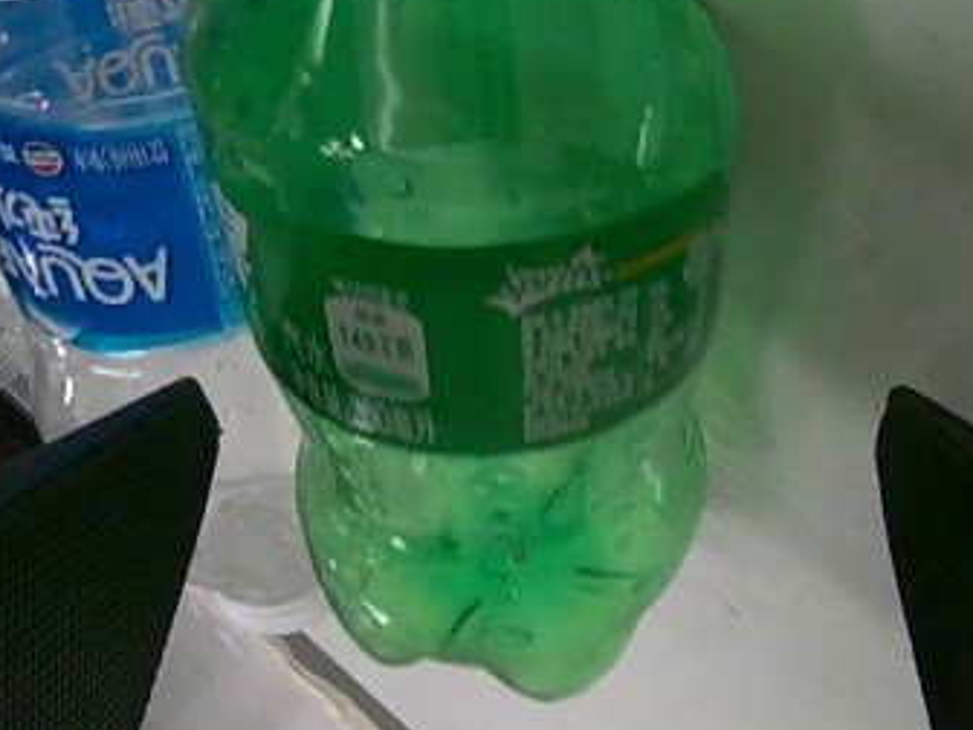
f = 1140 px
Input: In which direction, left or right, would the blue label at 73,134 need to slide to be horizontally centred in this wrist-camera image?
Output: right
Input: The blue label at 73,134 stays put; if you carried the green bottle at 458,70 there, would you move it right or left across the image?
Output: left
